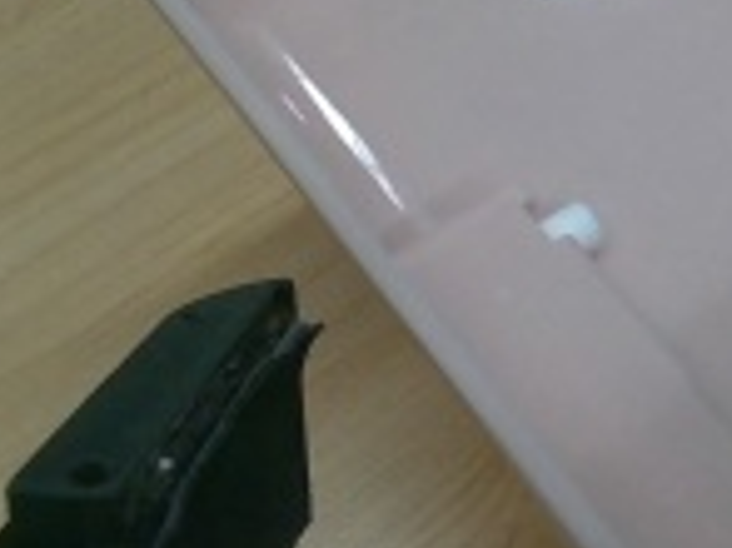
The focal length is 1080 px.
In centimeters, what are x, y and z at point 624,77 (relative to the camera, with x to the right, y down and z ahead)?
(3.3, -2.5, 13.6)

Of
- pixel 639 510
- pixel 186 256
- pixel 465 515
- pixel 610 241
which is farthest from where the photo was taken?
pixel 186 256

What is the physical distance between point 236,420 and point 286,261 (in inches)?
5.61

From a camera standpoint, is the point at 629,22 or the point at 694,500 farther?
the point at 629,22

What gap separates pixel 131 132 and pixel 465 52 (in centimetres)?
11.9

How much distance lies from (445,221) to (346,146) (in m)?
0.022

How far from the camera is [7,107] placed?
0.807ft

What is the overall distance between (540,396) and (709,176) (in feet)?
0.131

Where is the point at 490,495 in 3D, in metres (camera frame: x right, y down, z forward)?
(0.024, 0.042, 0.203)

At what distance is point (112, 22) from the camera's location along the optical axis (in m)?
0.253

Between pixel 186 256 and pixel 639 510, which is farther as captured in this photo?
pixel 186 256

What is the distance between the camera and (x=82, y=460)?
0.243 feet

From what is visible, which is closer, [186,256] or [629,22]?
[629,22]

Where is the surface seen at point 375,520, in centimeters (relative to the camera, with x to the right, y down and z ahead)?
(0.2, 4.6, 20.3)

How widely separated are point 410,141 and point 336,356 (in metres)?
0.090

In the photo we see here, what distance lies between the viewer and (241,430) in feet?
0.280

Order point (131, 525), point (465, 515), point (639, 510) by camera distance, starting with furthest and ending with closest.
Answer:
point (465, 515)
point (639, 510)
point (131, 525)

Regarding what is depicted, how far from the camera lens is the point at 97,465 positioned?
7.4 centimetres

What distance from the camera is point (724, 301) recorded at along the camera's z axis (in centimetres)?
10.3

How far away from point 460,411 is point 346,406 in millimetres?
22

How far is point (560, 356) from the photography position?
11.0cm

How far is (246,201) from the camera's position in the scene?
0.233 meters

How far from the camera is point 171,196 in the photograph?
23.4cm
